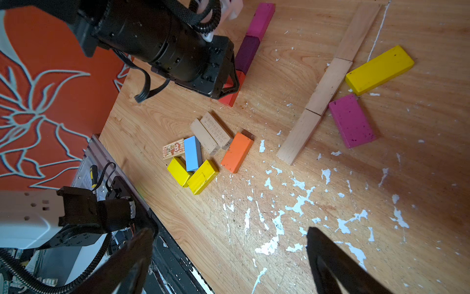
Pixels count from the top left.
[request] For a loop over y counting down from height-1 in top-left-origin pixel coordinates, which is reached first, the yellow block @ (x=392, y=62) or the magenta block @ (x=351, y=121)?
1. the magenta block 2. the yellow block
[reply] 1
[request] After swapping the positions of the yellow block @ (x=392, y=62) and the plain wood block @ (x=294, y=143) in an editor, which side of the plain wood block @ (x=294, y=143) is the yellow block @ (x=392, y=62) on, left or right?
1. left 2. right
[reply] 1
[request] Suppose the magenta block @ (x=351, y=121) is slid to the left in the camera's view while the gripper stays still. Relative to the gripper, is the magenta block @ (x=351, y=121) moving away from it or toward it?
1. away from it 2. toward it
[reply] 2
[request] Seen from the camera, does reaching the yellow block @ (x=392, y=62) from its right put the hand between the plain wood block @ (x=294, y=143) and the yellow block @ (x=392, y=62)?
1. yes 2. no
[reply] 2
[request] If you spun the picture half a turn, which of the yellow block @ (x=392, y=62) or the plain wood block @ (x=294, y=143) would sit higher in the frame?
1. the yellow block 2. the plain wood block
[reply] 2
